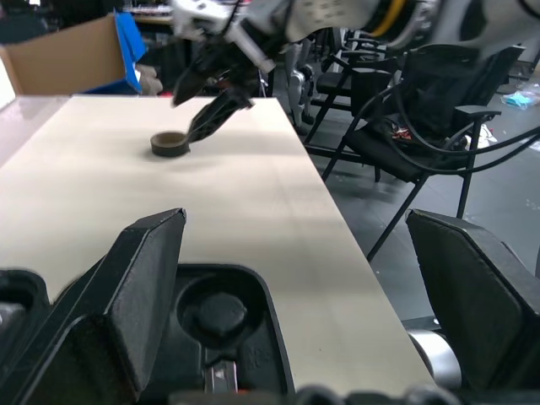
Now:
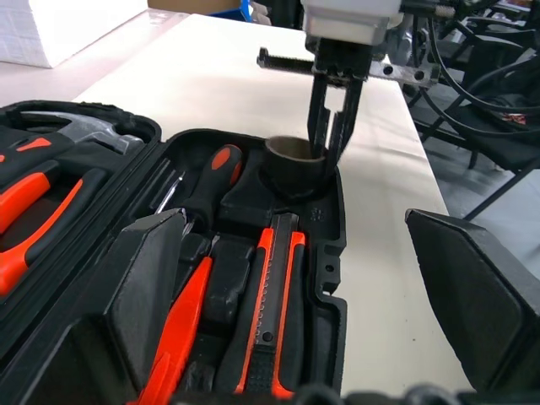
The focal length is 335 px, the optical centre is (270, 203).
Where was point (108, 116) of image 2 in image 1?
out of view
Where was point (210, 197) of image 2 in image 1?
hidden
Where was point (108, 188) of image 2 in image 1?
out of view
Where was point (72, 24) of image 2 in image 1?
out of view
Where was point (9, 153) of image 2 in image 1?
out of view
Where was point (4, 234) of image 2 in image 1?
out of view
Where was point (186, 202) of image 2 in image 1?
hidden
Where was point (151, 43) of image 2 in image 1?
[26, 142]
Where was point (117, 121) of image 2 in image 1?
out of view
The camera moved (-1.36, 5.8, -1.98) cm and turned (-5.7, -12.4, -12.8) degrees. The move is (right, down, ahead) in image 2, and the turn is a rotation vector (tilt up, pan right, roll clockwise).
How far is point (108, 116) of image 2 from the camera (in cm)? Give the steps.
Same point in image 1: out of view, so can't triangulate
Depth ≈ 28.0 cm
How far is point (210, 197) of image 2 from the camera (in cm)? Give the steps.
Same point in image 1: hidden, so can't triangulate
Depth ≈ 22.4 cm
